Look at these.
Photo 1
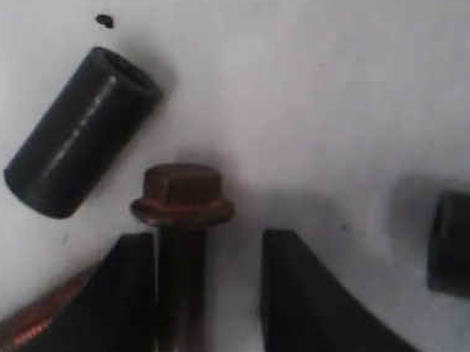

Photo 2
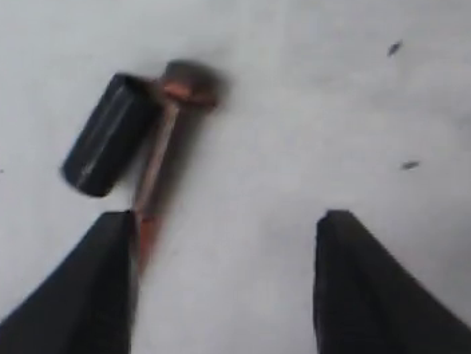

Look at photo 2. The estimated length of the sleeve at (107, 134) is 4.0 cm.
